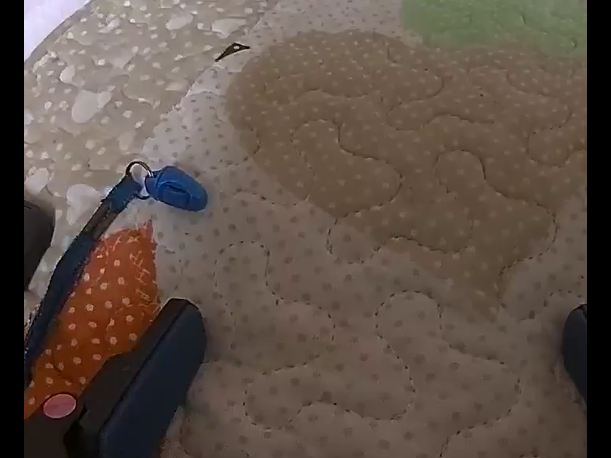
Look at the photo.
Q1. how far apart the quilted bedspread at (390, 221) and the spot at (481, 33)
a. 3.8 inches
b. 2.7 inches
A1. a.

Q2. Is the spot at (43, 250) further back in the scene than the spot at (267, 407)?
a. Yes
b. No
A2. a.

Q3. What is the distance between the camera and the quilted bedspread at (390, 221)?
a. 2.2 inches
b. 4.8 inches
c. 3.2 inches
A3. b.

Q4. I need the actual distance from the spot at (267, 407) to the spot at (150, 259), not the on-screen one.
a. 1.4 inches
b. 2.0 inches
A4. b.

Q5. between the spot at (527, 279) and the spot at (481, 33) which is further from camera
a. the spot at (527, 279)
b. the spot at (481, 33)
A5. b.

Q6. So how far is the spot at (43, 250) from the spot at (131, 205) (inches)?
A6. 1.3 inches

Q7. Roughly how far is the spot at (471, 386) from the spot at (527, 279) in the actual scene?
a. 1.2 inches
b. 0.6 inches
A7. a.

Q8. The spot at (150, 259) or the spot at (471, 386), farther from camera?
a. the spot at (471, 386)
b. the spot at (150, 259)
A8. b.

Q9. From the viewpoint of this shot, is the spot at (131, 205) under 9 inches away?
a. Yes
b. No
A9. a.

